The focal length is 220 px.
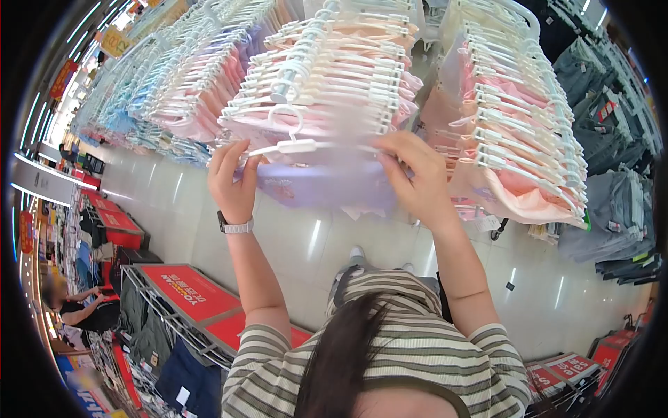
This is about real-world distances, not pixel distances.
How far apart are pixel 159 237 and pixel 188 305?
5.584 ft

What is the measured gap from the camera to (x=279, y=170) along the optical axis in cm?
30.3

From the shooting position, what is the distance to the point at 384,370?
17.2 centimetres

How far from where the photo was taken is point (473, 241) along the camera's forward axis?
4.221 ft

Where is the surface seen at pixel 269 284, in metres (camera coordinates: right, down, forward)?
(-0.135, 0.150, 0.365)

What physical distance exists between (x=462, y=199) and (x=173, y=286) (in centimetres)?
166.3

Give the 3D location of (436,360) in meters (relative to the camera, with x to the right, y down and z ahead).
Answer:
(0.109, 0.181, 0.181)

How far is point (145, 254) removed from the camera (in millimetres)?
1760

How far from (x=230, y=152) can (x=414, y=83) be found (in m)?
0.293

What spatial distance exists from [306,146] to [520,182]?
0.334 meters

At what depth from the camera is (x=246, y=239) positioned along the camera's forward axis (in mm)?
313

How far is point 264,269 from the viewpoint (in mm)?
359

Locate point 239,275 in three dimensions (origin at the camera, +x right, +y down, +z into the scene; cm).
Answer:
(-17.5, 12.3, 32.4)

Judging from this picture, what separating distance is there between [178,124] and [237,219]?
0.335m

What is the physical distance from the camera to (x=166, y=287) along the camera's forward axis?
0.983m

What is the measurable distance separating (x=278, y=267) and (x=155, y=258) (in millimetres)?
1859

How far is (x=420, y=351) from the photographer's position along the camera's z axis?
197mm

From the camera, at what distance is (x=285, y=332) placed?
324 mm
